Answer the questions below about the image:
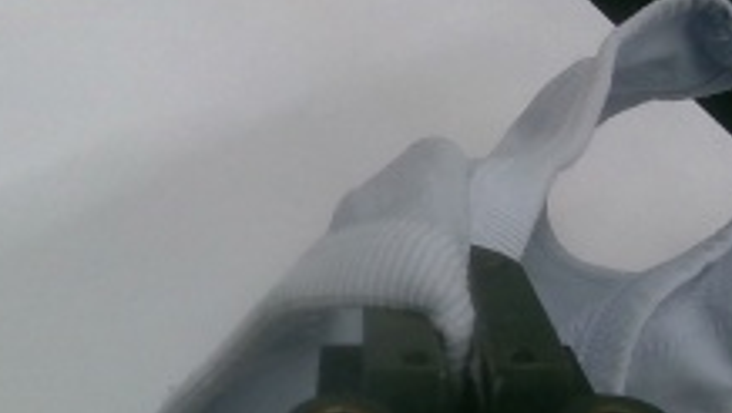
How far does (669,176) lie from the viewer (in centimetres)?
46.0

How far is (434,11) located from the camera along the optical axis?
45.4 centimetres

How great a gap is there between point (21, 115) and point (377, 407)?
0.844 feet

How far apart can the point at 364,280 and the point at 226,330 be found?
0.18m

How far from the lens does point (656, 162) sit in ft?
1.52

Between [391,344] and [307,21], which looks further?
[307,21]

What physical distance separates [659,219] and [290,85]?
230mm

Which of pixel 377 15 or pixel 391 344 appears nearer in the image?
pixel 391 344

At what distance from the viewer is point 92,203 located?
10.86 inches

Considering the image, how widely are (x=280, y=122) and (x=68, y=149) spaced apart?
97mm

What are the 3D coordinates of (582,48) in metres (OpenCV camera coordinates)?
(0.148, -0.107, 0.505)

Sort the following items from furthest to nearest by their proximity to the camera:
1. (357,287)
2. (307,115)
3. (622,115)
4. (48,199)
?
(622,115) > (307,115) > (48,199) > (357,287)

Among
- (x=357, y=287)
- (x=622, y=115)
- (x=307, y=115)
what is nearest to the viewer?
(x=357, y=287)

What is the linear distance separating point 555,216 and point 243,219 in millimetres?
174

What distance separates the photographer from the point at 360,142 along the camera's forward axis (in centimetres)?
35.8

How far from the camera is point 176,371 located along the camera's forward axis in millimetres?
251

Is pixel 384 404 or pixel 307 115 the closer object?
pixel 384 404

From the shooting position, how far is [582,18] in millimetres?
530

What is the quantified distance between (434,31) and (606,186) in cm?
13.6

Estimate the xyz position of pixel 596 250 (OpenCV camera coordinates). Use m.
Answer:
(0.123, 0.024, 0.387)

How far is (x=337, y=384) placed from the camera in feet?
0.28

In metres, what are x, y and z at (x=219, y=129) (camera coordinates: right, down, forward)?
(-0.064, -0.034, 0.325)

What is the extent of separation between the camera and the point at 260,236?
0.30 metres
